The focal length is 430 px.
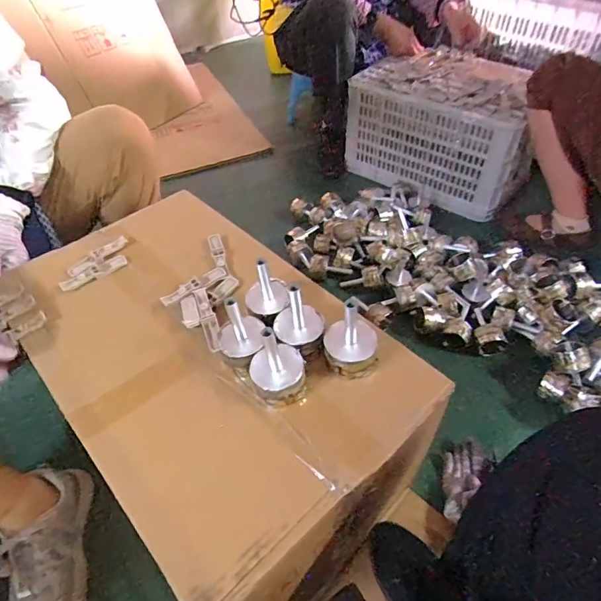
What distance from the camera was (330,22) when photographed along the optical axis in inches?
51.15

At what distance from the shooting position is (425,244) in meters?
1.172

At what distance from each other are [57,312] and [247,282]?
0.272 m

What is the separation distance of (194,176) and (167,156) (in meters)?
0.868

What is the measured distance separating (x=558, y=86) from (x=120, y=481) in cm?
125.1

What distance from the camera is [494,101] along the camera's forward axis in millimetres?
1211

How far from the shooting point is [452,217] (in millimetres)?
1381

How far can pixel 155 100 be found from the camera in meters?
1.846

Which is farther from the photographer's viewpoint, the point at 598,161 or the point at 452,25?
the point at 452,25

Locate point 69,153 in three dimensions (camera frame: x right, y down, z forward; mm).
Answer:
(-408, -259, 759)

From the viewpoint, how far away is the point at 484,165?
46.95 inches

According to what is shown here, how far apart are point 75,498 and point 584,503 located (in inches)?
32.78

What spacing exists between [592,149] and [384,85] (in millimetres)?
594

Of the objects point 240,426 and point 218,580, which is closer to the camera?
point 218,580

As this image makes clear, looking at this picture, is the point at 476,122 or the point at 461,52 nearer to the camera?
the point at 476,122

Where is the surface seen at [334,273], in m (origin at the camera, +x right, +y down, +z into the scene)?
(0.090, -0.071, 1.140)

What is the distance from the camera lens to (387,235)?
1150 mm

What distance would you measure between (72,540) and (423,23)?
5.629ft

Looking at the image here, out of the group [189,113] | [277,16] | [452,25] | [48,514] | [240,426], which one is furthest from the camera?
[189,113]

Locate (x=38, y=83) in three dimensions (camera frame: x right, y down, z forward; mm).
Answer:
(-468, -386, 767)

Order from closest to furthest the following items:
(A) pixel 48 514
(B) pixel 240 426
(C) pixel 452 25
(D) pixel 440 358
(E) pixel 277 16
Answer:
(B) pixel 240 426, (A) pixel 48 514, (D) pixel 440 358, (C) pixel 452 25, (E) pixel 277 16

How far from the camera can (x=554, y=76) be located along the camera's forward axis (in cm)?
107.1

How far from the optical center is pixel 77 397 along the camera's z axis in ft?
1.733
